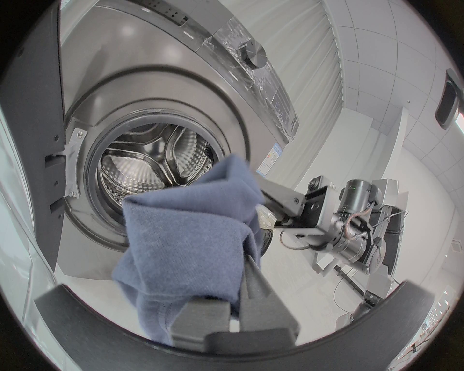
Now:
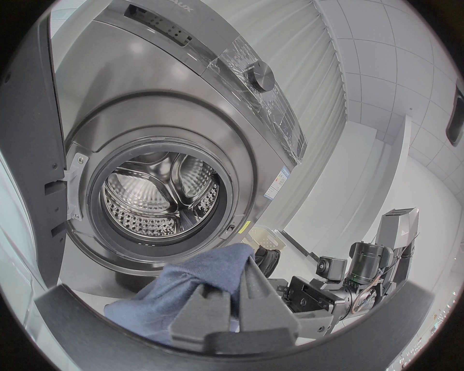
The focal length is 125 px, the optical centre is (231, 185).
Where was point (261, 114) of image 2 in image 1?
[253, 89]
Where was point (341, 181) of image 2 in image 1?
[334, 167]
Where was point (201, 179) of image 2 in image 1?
[194, 159]
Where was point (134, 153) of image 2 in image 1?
[131, 124]
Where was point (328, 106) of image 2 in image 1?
[324, 91]
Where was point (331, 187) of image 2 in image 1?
[324, 172]
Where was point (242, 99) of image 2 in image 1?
[234, 74]
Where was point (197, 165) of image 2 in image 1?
[191, 146]
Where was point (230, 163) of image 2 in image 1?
[224, 137]
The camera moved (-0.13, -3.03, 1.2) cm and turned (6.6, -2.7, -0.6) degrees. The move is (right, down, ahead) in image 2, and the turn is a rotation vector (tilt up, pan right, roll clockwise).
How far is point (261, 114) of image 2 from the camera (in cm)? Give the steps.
Match in image 1: (253, 89)
Lens distortion: too large to triangulate
Depth ≈ 24.1 cm
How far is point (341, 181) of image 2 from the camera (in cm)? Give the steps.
Match in image 1: (334, 167)
Lens distortion: too large to triangulate
Depth ≈ 181.2 cm
